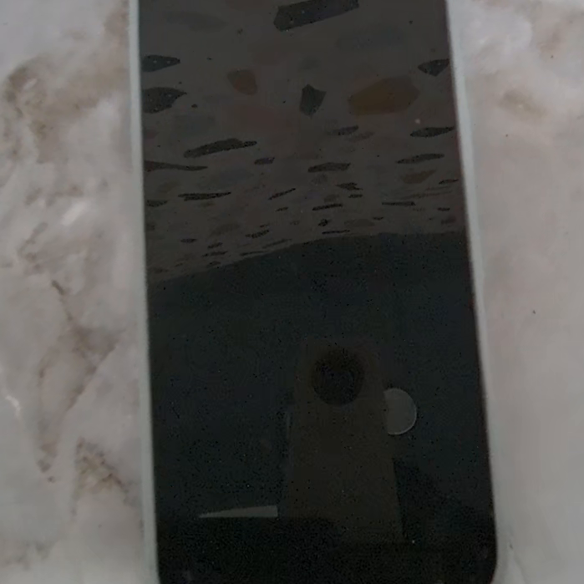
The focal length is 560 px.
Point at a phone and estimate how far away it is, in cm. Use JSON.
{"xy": [319, 489], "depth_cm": 11.6}
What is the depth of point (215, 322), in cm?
12.1
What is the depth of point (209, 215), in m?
0.124
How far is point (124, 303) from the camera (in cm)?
13.3
